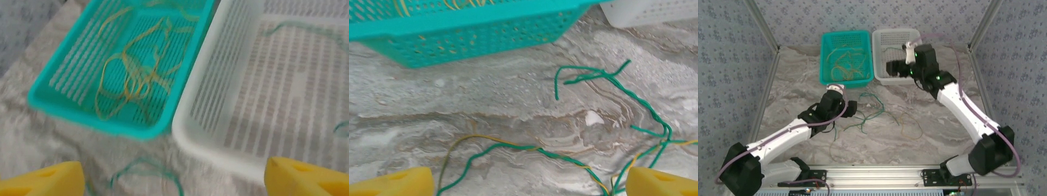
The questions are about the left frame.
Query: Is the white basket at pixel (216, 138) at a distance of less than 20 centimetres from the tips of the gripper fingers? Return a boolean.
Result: False
